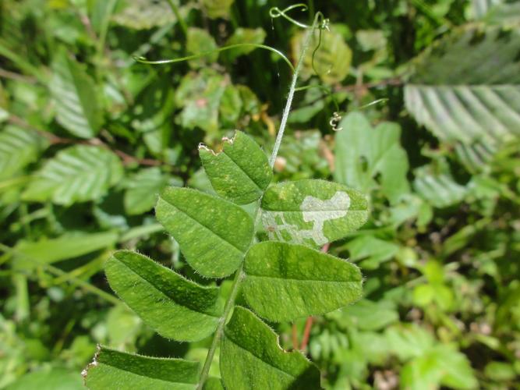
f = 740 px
To fit around the pale blotch on leaf, the fingers should spread 0.009 meters.
From the image, the width of the green leaflet located at (297, 281) is estimated at 0.013 meters.
Going straight from the green leaflet located at (297, 281) to the leaf stem located at (240, 268) covers 0.015 meters.
A ruler laid along the pale blotch on leaf would read about 0.016 meters.
The leaf stem located at (240, 268) is at a depth of 0.141 meters.
